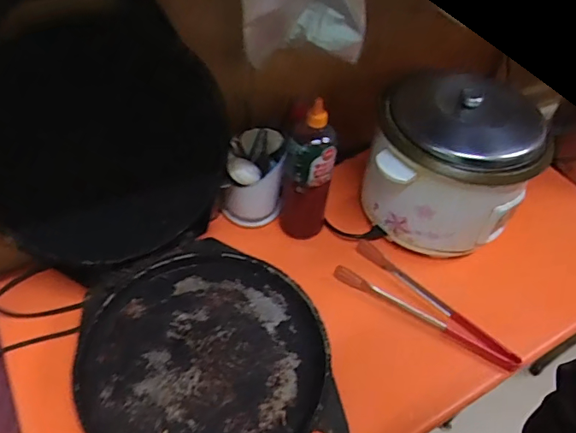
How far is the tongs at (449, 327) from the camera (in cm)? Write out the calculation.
Endpoints: (356, 250), (522, 362)
Physical size ≈ 35.4 cm
Size in pixels = √((522 − 356)² + (362 − 250)²) = 200 px
Focal length ≈ 480 px
Distance from the camera = focal length × physical size ÷ size in pixels = 480 × 35.4 ÷ 200 = 85.0 cm
